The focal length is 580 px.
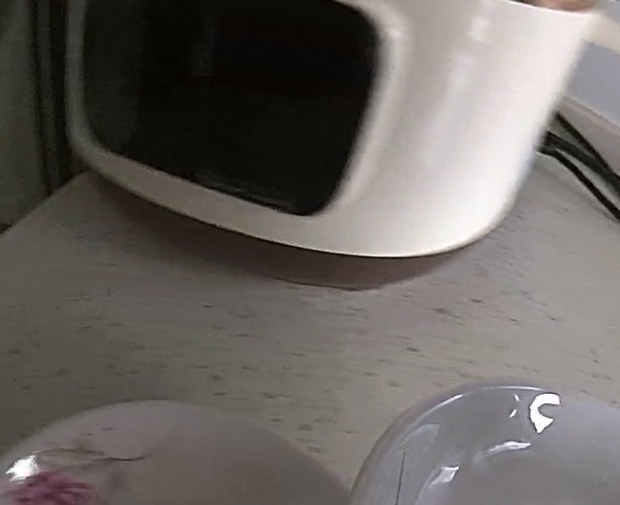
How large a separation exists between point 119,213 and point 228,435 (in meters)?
0.141

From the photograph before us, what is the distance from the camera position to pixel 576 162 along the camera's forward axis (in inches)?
15.45

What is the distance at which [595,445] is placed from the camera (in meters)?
0.138

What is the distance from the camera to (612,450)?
0.452 feet

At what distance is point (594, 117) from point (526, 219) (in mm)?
133

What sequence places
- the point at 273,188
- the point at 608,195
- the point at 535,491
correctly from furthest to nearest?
1. the point at 608,195
2. the point at 273,188
3. the point at 535,491

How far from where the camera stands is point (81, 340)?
0.713 ft

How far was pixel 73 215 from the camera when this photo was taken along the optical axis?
26.4cm

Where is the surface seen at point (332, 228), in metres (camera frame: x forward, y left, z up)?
(0.211, -0.008, 0.009)

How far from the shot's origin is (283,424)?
20.7 centimetres

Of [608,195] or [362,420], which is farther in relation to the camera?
[608,195]

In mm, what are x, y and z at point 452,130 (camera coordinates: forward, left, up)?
(185, -44, 41)

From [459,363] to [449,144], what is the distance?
0.101m

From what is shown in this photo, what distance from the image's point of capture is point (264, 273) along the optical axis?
25.8 centimetres

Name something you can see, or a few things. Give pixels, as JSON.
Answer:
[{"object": "rice cooker", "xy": [339, 47]}]

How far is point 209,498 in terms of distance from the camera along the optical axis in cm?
16.6

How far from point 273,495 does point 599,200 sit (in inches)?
12.14

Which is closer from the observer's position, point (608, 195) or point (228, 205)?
point (228, 205)
